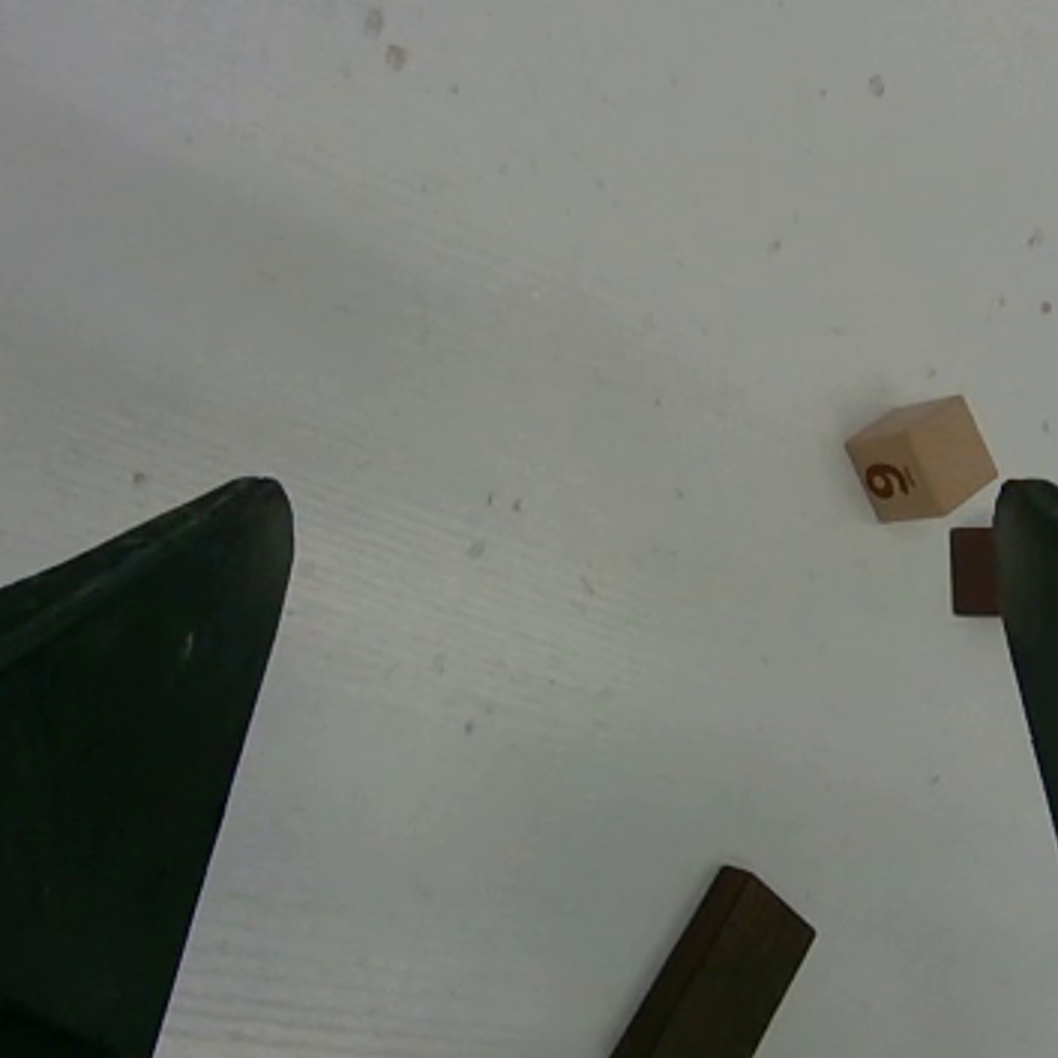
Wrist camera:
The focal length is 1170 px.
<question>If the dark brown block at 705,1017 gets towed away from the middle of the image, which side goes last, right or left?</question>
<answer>left</answer>
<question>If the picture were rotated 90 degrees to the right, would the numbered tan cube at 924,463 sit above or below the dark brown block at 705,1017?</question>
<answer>below</answer>
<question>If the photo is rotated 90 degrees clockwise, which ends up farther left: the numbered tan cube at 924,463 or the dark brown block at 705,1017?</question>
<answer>the dark brown block</answer>
